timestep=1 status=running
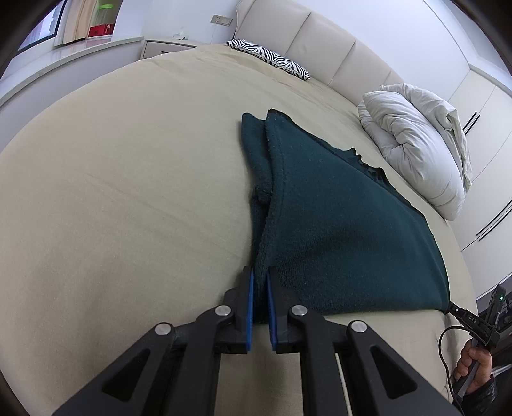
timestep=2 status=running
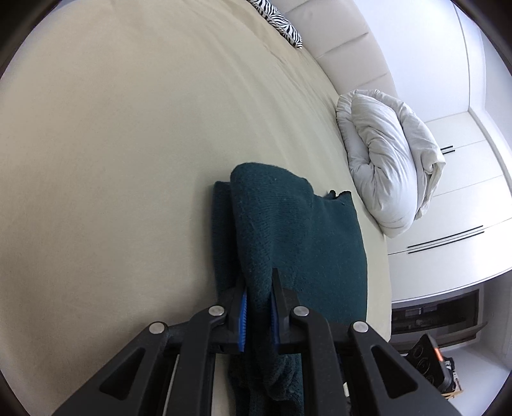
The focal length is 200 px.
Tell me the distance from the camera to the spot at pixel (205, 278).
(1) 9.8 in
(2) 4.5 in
2
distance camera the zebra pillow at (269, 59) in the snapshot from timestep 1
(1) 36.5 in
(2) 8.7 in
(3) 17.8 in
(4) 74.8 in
1
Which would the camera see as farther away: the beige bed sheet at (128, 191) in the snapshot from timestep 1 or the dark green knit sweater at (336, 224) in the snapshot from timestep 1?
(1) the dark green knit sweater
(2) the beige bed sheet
1
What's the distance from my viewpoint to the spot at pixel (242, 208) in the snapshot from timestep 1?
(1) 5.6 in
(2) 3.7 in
1
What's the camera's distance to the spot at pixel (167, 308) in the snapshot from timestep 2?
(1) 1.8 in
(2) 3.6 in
2
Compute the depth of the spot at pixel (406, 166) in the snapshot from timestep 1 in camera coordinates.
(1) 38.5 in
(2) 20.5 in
2
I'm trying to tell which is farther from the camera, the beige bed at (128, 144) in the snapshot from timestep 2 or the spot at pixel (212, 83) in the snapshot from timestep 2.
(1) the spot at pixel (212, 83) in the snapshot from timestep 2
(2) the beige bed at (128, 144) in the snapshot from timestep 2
1
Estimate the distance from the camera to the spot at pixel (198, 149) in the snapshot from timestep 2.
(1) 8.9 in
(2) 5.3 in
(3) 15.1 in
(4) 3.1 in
2
